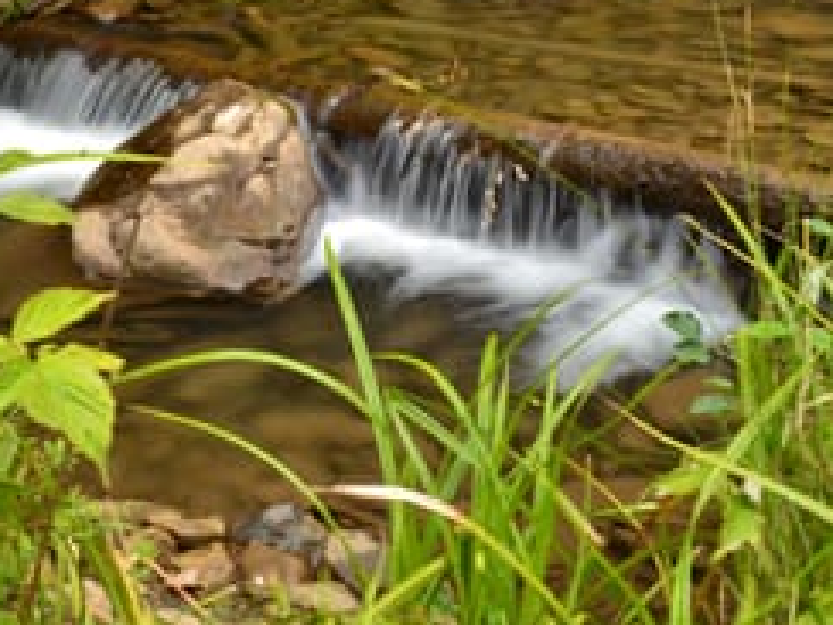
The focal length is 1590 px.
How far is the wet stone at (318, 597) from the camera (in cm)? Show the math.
Edge pixels: (285, 595), (359, 600)
Actual size ~ 15.1 cm
Apparent size = sqrt((359 - 285)**2 + (600 - 595)**2) = 74 px
Depth = focal length * actual size / apparent size = 1590 * 15.1 / 74 = 324.4 cm
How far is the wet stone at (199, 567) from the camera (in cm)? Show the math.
Edge pixels: (164, 580), (233, 561)
Actual size ~ 15.5 cm
Apparent size = sqrt((233 - 164)**2 + (580 - 561)**2) = 72 px
Depth = focal length * actual size / apparent size = 1590 * 15.5 / 72 = 342.3 cm
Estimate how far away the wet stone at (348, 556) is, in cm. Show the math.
Edge pixels: (359, 529), (359, 592)
Actual size ~ 13.9 cm
Apparent size = 592 - 529 = 63 px
Depth = focal length * actual size / apparent size = 1590 * 13.9 / 63 = 350.8 cm
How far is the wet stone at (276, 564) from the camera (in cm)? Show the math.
Edge pixels: (237, 567), (308, 567)
Actual size ~ 15.3 cm
Apparent size = 308 - 237 = 71 px
Depth = focal length * actual size / apparent size = 1590 * 15.3 / 71 = 342.6 cm
